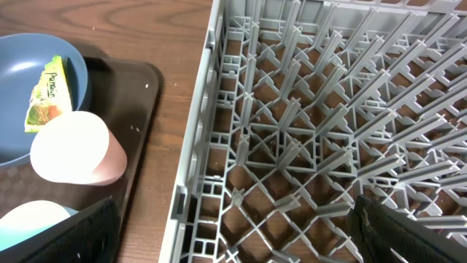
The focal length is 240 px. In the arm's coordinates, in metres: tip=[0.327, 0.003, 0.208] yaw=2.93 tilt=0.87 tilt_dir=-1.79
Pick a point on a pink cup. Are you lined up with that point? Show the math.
Pink cup: at (78, 156)
Going straight down, the gripper lands at: (229, 233)
Error right in the picture ≈ -0.151 m
Error up in the picture ≈ 0.067 m
Picture right, in the arm's axes = (cos(yaw), sin(yaw)) = (cos(2.93), sin(2.93)) = (-0.978, 0.210)
Picture up, in the arm's axes = (-sin(yaw), cos(yaw)) = (-0.210, -0.978)
Move = error right * picture right + error up * picture up = -0.151 * (-0.978, 0.210) + 0.067 * (-0.210, -0.978) = (0.134, -0.097) m
Goal = tip + move = (0.327, 0.003) + (0.134, -0.097) = (0.461, -0.094) m
Distance to move = sqrt(0.134^2 + (-0.097)^2) = 0.165 m
Lined up (within 0.02 m)? 0.165 >= 0.02, so no
